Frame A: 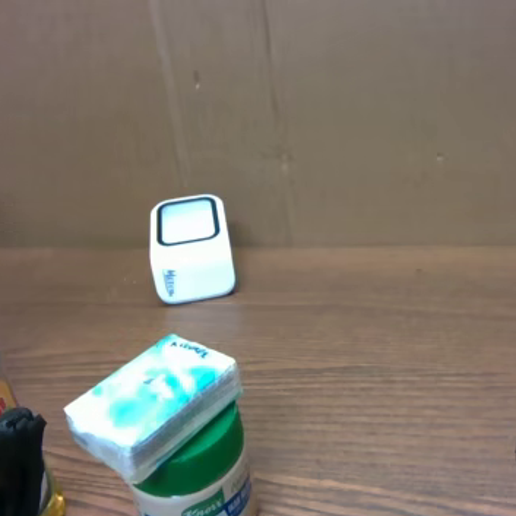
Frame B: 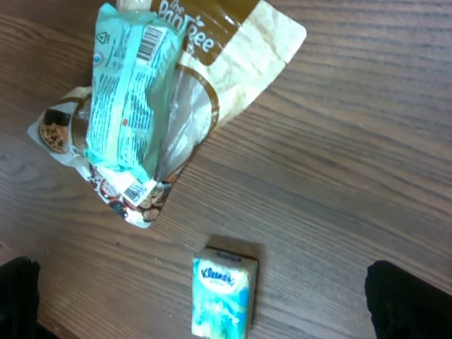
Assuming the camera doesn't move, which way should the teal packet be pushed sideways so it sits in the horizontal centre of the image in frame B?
right
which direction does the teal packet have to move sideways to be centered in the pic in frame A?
right
